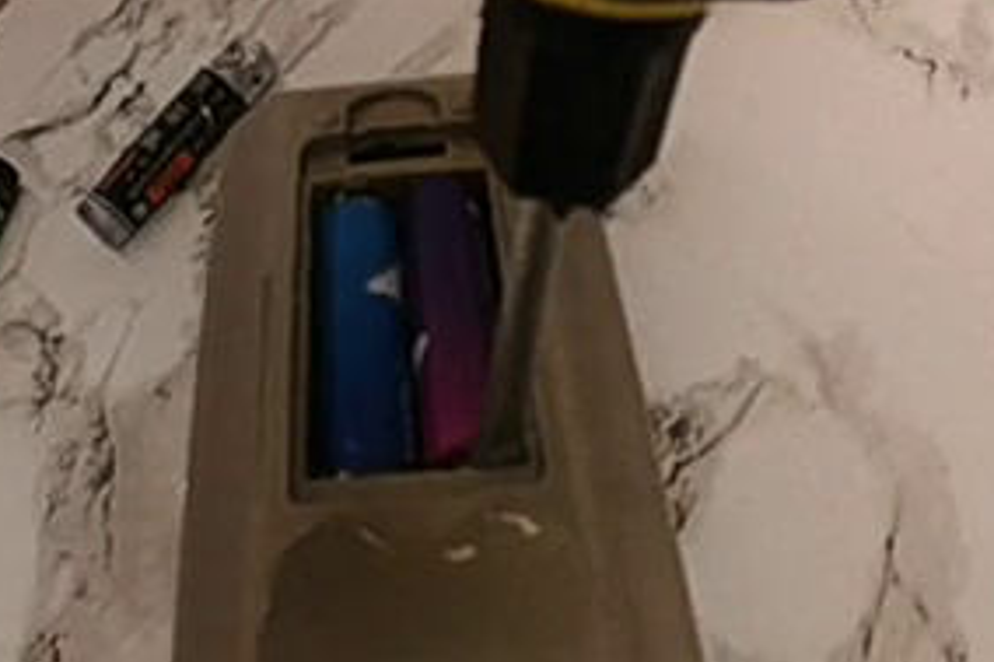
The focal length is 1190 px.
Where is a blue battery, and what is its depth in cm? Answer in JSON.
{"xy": [365, 408], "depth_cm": 11.9}
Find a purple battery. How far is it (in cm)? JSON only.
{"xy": [442, 215], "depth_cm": 13.7}
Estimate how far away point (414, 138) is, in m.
0.15
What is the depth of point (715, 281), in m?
0.17
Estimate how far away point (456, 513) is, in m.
0.11
